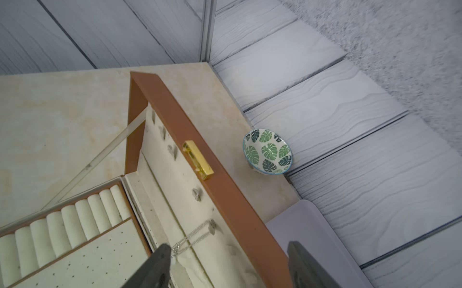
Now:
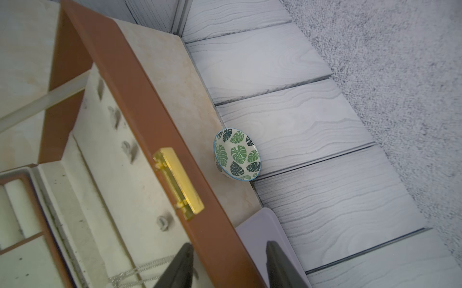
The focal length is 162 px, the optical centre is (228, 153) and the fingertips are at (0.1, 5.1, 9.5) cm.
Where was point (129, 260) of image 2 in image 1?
[181, 232]
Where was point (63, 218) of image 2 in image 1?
[141, 208]
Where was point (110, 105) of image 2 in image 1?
[159, 125]
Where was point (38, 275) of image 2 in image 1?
[131, 243]
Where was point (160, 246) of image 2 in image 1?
[198, 214]
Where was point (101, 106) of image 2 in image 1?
[155, 128]
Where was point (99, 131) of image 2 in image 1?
[155, 144]
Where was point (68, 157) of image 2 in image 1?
[140, 167]
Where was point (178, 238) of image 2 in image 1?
[208, 205]
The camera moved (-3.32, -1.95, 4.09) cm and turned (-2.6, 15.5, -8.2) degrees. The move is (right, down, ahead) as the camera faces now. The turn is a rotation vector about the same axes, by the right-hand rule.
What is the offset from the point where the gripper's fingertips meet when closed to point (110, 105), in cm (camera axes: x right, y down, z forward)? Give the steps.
Same point in image 1: (159, 125)
Lens distortion: small
With the camera's turn undone = (159, 125) rotated by (2.6, -15.5, 8.2) degrees = (104, 97)
Disparity in y = 97 - 105 = -8 px, too small to triangulate
Estimated depth ≈ 11.0 cm
Right of the camera ≈ -8.1 cm
Down from the camera ≈ -3.1 cm
Offset = (right, down, depth) - fingertips = (-8.1, -3.1, 11.0) - (0.1, 5.1, 9.5) = (-8.2, -8.2, 1.5) cm
If I closed now, would that point be between the fingertips? no
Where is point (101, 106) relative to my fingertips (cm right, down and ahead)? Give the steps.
Same point in image 1: (155, 128)
Lens distortion: small
With the camera's turn undone = (155, 128) rotated by (2.6, -15.5, 8.2) degrees = (98, 99)
Disparity in y = 99 - 106 = -7 px, too small to triangulate
Estimated depth ≈ 11.5 cm
Right of the camera ≈ -9.0 cm
Down from the camera ≈ -3.1 cm
Offset = (right, down, depth) - fingertips = (-9.0, -3.1, 11.5) - (0.1, 5.1, 9.5) = (-9.1, -8.2, 2.0) cm
If I closed now, would that point be between the fingertips? no
